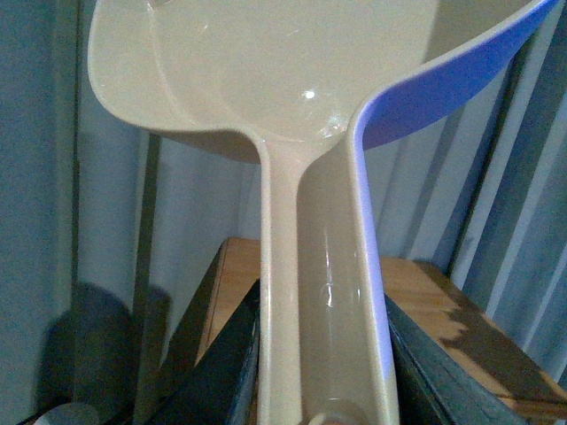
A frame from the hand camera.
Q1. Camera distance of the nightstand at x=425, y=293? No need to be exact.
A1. 68 cm

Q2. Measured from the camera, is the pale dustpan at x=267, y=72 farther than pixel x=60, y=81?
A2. No

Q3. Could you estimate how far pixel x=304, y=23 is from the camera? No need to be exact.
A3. 19 cm

